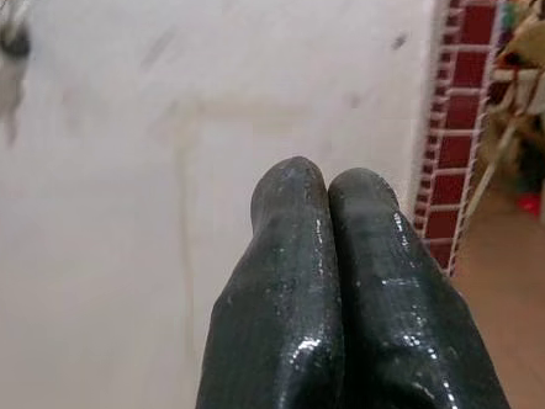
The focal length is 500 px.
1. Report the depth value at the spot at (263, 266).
about 6.4 cm
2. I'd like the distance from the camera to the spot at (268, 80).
about 52.2 cm
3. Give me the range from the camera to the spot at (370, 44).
about 51.7 cm
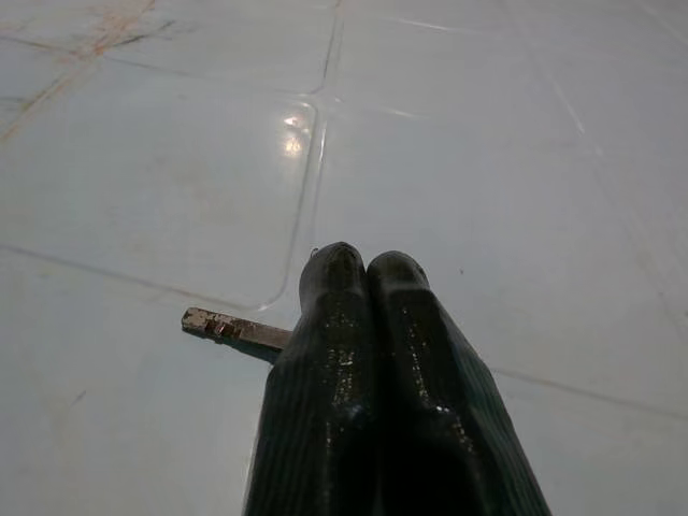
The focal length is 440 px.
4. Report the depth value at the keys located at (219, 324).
about 10.6 cm
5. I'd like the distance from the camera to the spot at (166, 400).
about 9.6 cm
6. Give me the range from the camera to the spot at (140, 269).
about 11.9 cm
